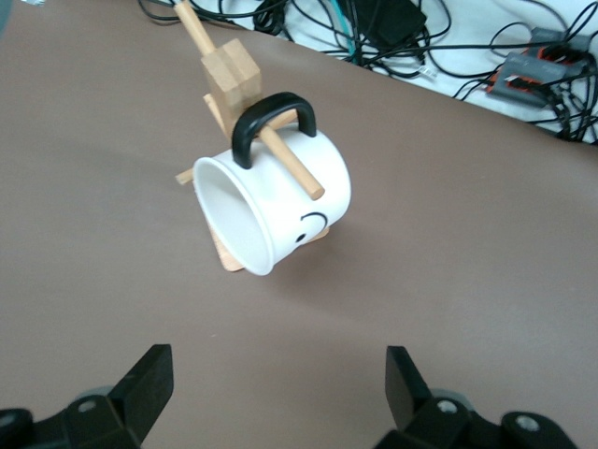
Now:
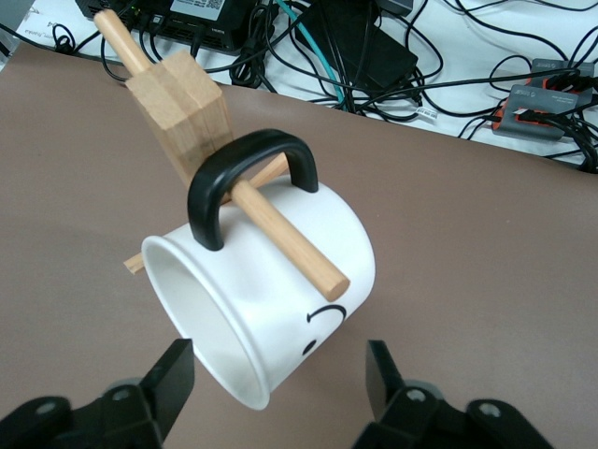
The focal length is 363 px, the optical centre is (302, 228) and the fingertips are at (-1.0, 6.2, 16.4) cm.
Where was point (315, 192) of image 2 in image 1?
[314, 137]
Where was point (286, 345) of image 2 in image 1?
[286, 231]
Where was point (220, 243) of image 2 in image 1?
[250, 165]
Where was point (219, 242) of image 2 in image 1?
[249, 164]
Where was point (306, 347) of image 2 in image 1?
[298, 237]
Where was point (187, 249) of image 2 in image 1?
[229, 166]
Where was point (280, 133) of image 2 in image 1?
[294, 96]
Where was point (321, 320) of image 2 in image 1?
[310, 221]
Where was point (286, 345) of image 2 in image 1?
[287, 231]
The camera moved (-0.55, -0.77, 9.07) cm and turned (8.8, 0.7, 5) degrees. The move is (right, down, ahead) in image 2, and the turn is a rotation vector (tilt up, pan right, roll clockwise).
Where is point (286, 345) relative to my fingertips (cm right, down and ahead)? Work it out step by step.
Same point in image 1: (286, 231)
Lens distortion: small
With the camera's turn undone = (286, 231) rotated by (-8.8, -0.7, -5) degrees = (284, 289)
Shift in y = 289 − 345 = -56 px
Pixels from centre = 289 − 228 = 61 px
Depth = (focal length × move down − pixels from centre × move ahead) / shift = (363 × (-0.77) − 61 × 9.07) / (-56) = (-279.51 − 553.27) / (-56) = -832.78 / (-56) = 14.9 cm
Right of the camera = (x − centre x) × depth / focal length = (286 − 302) × 14.9 / 363 = -0.7 cm
Down from the camera = (y − centre y) × depth / focal length = (345 − 228) × 14.9 / 363 = 4.8 cm
Offset = (right, down, depth) − fingertips = (-0.7, 4.8, 14.9) − (-1.0, 6.2, 16.4) = (0.3, -1.4, -1.5) cm
Between the fingers? maybe
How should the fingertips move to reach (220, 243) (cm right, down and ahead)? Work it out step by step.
Same point in image 1: (250, 165)
Lens distortion: small
With the camera's turn undone = (250, 165) rotated by (-8.8, -0.7, -5) degrees = (243, 226)
Shift in x = 243 − 220 = 23 px
Pixels from centre = 243 − 302 = -59 px
Depth = (focal length × move right − pixels from centre × move ahead) / shift = (363 × (-0.55) − (-59) × 9.07) / 23 = (-199.65 − (-535.13)) / 23 = 335.48 / 23 = 14.6 cm
Right of the camera = (x − centre x) × depth / focal length = (220 − 302) × 14.6 / 363 = -3.3 cm
Down from the camera = (y − centre y) × depth / focal length = (243 − 228) × 14.6 / 363 = 0.6 cm
Offset = (right, down, depth) − fingertips = (-3.3, 0.6, 14.6) − (-1.0, 6.2, 16.4) = (-2.3, -5.6, -1.8) cm
Between the fingers? no
